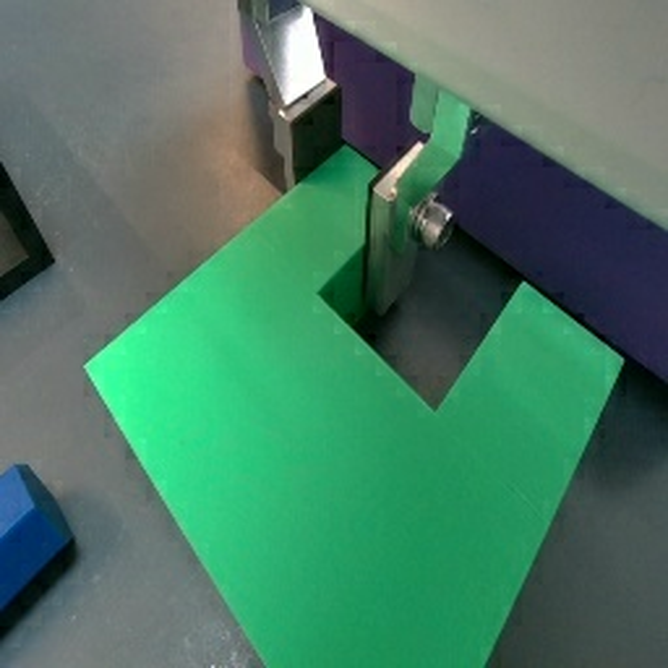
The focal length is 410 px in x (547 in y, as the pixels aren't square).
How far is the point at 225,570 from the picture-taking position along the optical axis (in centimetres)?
8.4

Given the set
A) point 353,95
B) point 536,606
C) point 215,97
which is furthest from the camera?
point 215,97

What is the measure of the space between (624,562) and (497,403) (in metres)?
0.058

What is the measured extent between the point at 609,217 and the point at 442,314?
0.056 meters

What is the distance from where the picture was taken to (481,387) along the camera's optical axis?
0.102 m

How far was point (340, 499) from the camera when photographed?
9.0cm

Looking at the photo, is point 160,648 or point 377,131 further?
point 377,131

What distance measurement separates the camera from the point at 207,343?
4.25 inches

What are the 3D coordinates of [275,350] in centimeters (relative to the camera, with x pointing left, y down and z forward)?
(1.3, 0.3, 10.7)

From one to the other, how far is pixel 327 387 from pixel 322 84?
77 millimetres

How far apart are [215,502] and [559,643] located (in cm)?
9.3

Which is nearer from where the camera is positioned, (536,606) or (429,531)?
(429,531)

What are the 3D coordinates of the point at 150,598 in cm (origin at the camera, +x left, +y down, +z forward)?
(4.7, 5.3, 10.7)

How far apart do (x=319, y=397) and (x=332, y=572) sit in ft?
0.100

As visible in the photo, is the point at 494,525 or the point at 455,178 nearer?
the point at 494,525

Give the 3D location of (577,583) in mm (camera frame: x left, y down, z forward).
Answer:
(-70, 52, 112)

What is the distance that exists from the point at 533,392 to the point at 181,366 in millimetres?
90

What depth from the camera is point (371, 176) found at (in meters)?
0.140

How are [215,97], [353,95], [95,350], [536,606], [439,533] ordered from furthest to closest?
[215,97]
[353,95]
[95,350]
[536,606]
[439,533]

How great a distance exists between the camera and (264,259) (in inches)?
4.79

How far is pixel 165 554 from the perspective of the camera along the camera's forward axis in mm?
111

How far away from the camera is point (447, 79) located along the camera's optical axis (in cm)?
7.0

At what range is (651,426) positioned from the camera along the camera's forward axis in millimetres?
134
